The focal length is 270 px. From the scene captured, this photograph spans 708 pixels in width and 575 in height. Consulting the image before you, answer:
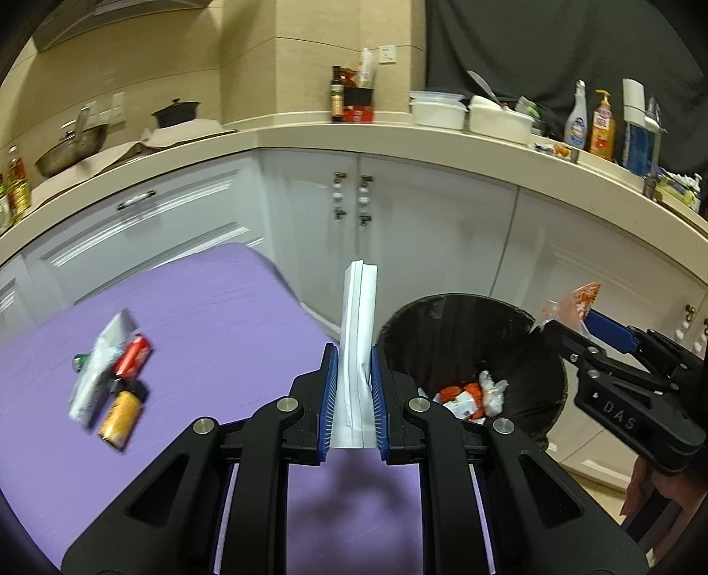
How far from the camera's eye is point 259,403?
0.628ft

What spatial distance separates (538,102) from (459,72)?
336 mm

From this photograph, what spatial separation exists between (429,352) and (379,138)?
0.399 meters

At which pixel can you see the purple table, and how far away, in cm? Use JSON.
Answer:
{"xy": [221, 309], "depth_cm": 28.4}

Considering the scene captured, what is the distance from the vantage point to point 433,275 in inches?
22.43

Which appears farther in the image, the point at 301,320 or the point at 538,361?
the point at 538,361

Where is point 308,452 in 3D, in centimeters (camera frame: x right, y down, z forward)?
(-1.2, 4.4, 6.1)

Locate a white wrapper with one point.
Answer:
(97, 371)

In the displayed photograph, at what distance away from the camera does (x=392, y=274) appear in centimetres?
64.8

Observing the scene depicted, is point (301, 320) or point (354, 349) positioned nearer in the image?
point (354, 349)

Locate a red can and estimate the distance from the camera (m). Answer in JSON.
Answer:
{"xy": [132, 358], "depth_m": 0.192}

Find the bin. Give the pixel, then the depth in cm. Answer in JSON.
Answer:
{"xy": [442, 327], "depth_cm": 42.7}

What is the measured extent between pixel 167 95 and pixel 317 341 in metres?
1.319

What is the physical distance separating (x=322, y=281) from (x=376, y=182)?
39.0cm

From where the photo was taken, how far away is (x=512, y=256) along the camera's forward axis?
1.414 ft

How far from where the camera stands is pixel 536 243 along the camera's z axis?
38.9 cm

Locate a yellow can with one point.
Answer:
(119, 416)

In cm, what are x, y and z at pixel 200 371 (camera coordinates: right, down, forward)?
(-14.2, 7.8, 21.2)

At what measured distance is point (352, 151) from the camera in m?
0.551

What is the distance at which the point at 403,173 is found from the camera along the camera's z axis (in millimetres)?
503

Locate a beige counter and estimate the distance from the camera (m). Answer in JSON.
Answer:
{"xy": [354, 132], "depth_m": 0.496}

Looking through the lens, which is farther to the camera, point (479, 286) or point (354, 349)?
point (479, 286)

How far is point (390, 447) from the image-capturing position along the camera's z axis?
0.063 meters
